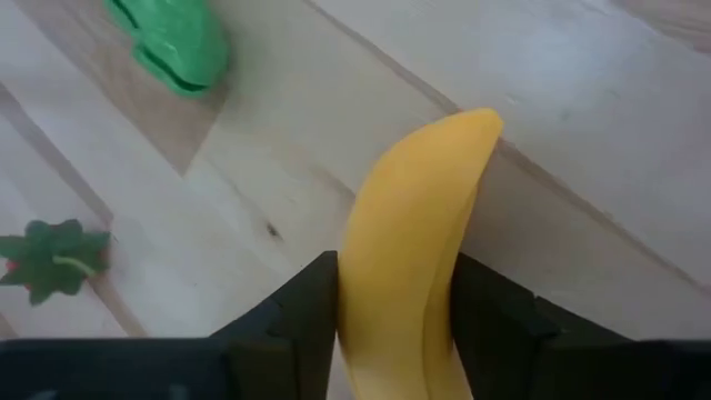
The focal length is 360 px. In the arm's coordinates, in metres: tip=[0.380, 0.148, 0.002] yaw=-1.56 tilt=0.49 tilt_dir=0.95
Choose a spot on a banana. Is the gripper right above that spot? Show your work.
Banana: at (406, 227)
Going straight down, the gripper lands at: (391, 264)
Offset right in the image ≈ 0.010 m
Offset up in the image ≈ 0.015 m
Image right, in the arm's axes = (cos(yaw), sin(yaw)) = (cos(-1.56), sin(-1.56)) = (0.011, -1.000)
Image up, in the arm's axes = (-sin(yaw), cos(yaw)) = (1.000, 0.011)
Move = offset right × image right + offset up × image up = 0.010 × (0.011, -1.000) + 0.015 × (1.000, 0.011) = (0.015, -0.010) m
Target = tip + move = (0.380, 0.148) + (0.015, -0.010) = (0.395, 0.138) m
Distance to move = √(0.015² + (-0.010)²) = 0.018 m
Lined up (within 0.02 m)? 0.018 < 0.02, so yes
